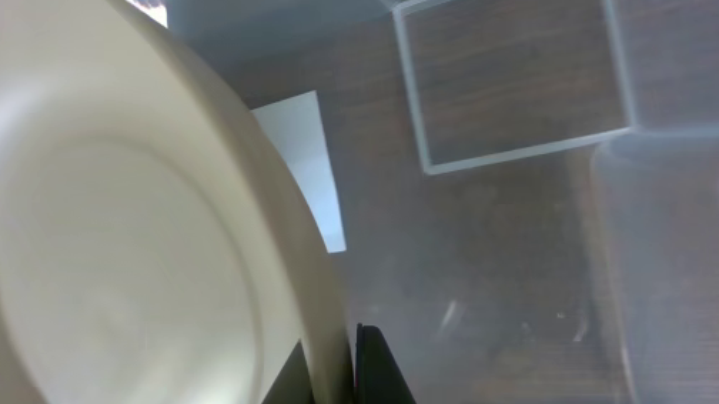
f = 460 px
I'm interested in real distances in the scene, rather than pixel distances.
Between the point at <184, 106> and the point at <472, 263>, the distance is 12.7 centimetres.
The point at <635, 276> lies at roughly 17.4 centimetres from the camera.
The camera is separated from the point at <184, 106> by 11.7 centimetres.
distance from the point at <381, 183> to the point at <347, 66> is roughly 5.3 centimetres
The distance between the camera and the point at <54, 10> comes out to 11.6 centimetres.
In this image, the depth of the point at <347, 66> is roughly 20.1 centimetres.
